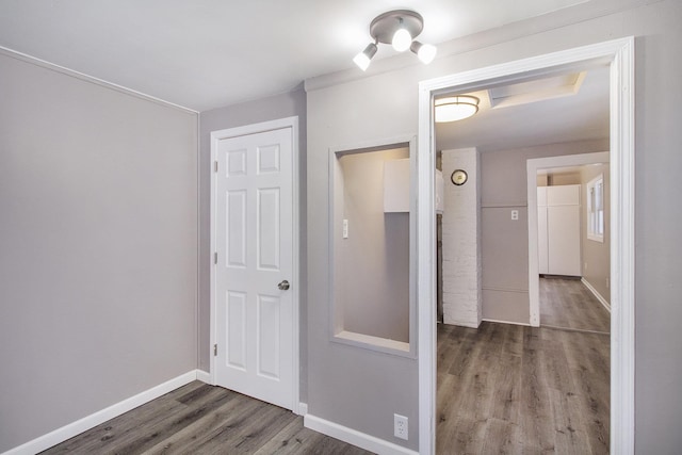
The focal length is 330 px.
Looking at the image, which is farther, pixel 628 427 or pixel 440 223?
pixel 440 223

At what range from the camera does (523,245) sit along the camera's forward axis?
4.34m

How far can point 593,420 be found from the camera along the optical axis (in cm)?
229

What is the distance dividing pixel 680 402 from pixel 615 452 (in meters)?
0.33

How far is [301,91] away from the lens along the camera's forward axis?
239cm

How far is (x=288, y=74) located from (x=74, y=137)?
1.47 metres

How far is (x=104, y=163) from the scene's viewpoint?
2318 millimetres

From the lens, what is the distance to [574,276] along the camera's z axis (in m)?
7.38

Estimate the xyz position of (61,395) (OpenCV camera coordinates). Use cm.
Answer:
(-177, 106, 208)

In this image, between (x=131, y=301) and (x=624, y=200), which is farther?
(x=131, y=301)

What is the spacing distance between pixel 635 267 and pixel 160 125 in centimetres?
313

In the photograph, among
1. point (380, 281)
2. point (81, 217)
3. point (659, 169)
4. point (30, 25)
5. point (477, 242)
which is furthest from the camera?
point (477, 242)

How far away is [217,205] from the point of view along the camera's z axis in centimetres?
283

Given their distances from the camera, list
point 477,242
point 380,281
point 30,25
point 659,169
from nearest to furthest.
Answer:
point 659,169, point 30,25, point 380,281, point 477,242

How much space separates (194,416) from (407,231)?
234 centimetres

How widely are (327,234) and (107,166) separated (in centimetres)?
164

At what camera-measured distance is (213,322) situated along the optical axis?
283cm

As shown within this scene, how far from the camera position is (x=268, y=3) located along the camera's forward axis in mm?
1466

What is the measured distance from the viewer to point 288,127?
2451mm

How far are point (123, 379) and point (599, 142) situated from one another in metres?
5.30

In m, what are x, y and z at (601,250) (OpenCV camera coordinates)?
(4.35, 0.39, 5.51)

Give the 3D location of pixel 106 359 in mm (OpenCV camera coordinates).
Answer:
(-1643, 924, 2307)
